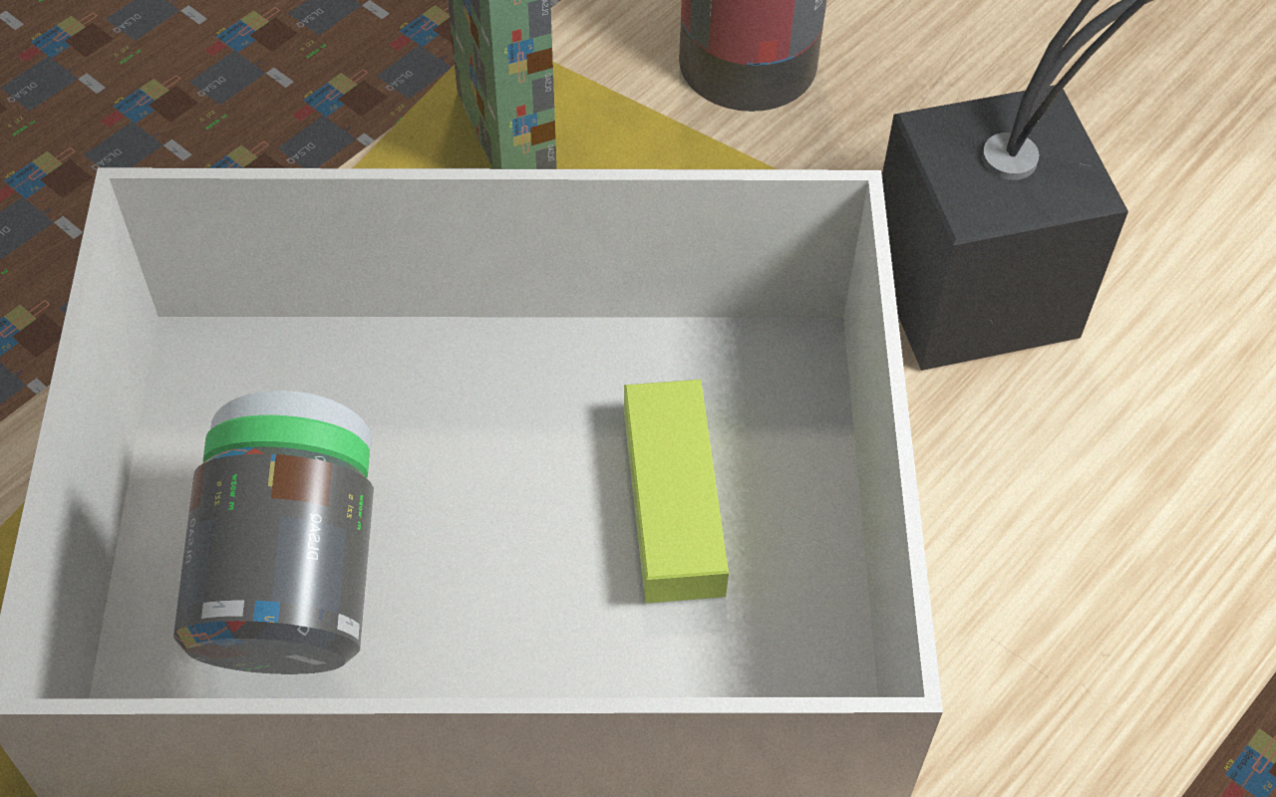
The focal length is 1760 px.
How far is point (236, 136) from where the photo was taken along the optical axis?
2265mm

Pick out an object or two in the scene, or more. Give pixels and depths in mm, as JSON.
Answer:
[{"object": "block", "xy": [674, 492], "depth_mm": 895}]

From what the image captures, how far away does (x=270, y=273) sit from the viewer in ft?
3.136

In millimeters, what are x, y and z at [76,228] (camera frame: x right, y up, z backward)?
(-696, 211, -2176)

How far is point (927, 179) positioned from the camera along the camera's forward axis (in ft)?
2.979

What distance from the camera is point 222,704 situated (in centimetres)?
73.0

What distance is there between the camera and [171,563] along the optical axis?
0.899m

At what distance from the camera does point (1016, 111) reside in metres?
0.935

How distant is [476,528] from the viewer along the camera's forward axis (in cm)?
91.3

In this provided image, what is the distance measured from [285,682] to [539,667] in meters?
0.125

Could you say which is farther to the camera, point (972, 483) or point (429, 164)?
point (429, 164)

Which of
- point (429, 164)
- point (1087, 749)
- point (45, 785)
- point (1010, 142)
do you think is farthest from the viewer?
point (429, 164)

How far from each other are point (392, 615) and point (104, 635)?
14.3 cm

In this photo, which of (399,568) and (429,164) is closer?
(399,568)

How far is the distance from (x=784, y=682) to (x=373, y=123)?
1.558 m

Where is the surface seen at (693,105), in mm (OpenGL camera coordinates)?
(34, 182, -1090)

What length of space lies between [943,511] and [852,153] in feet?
0.833

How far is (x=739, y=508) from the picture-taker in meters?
0.922
